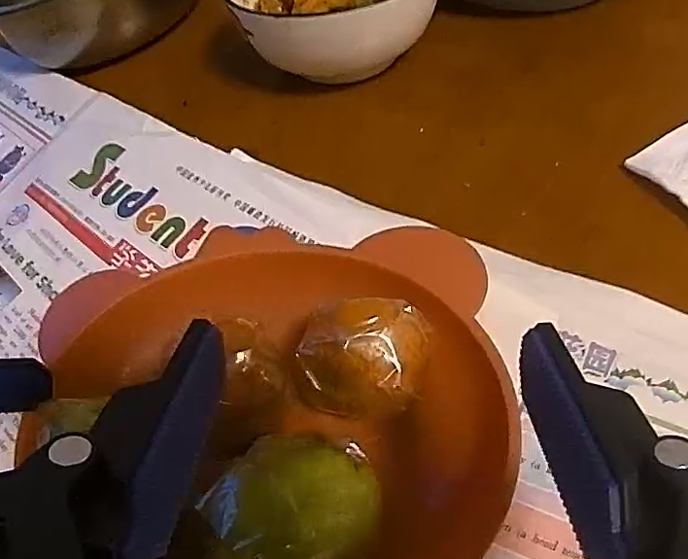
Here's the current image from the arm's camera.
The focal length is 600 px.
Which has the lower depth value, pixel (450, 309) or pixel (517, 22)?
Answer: Closer: pixel (450, 309)
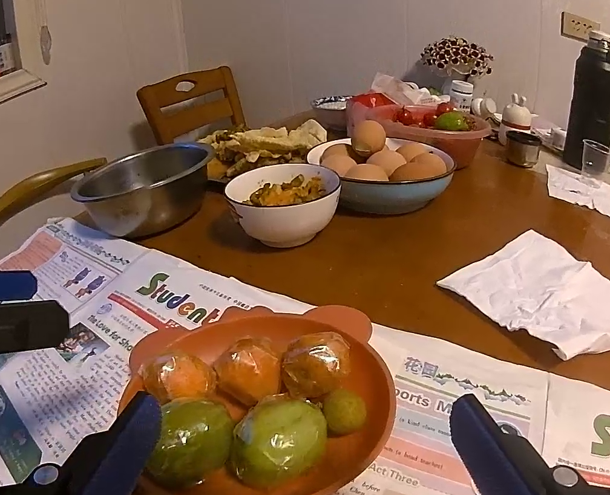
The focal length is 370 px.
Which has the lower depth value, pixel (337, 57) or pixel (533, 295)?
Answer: Closer: pixel (533, 295)
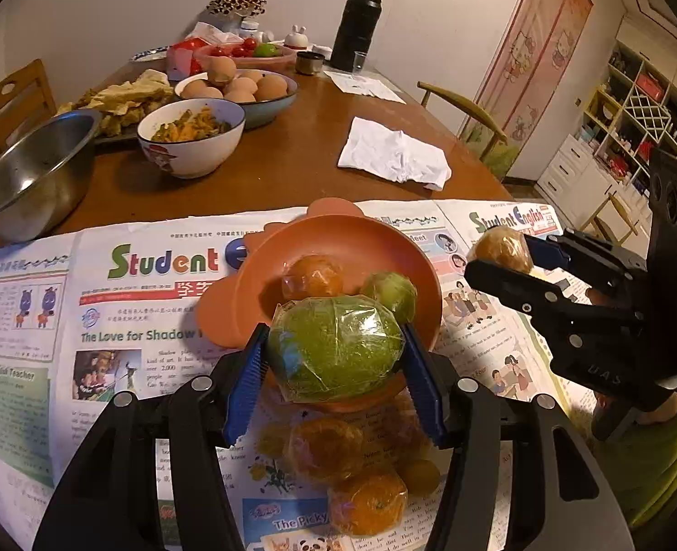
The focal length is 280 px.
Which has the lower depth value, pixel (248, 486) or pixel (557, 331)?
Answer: Closer: pixel (557, 331)
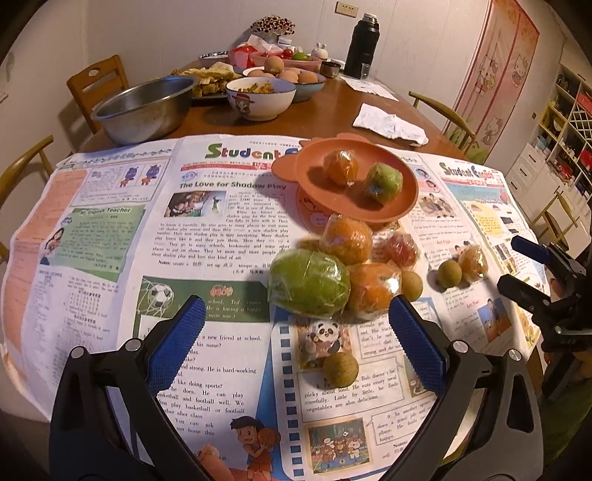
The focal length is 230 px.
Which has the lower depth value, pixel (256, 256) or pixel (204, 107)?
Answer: Closer: pixel (256, 256)
